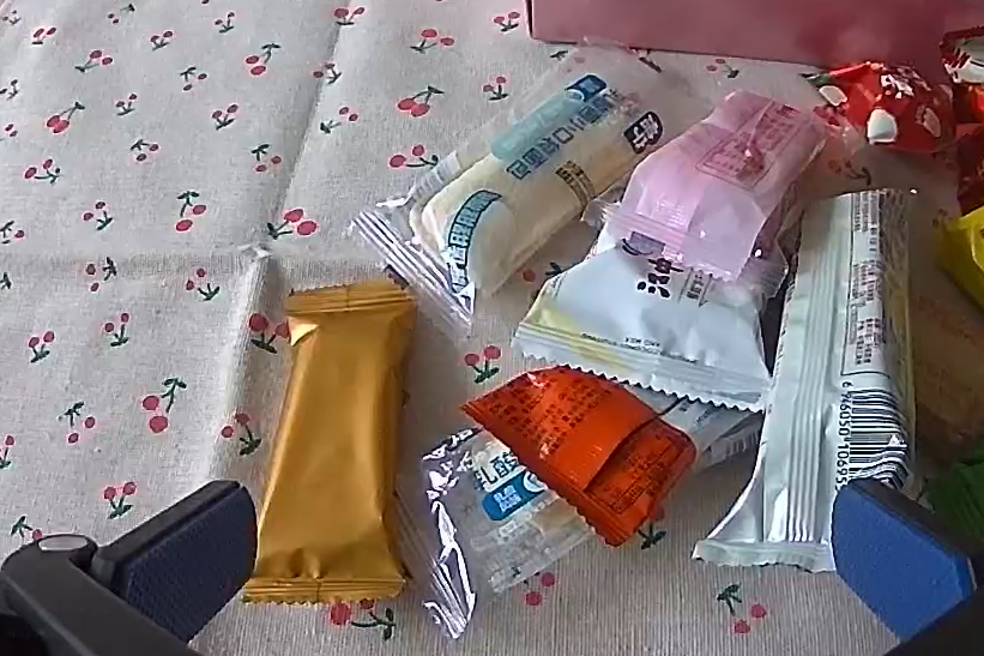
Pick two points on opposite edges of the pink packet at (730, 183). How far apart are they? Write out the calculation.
Physical size ≈ 3.6 cm
Endpoints: (664, 145), (778, 212)
Size in the image = √((778 − 664)² + (212 − 145)²) = 132 px
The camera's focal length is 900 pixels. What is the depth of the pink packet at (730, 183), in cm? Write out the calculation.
Distance = focal length × physical size / size in the image = 900 × 3.6 / 132 = 24.5 cm
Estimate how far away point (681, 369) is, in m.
0.207
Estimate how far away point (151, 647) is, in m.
0.072
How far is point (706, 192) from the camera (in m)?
0.229
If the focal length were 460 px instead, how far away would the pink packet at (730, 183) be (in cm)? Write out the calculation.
Distance = focal length × physical size / size in the image = 460 × 3.6 / 132 = 12.5 cm
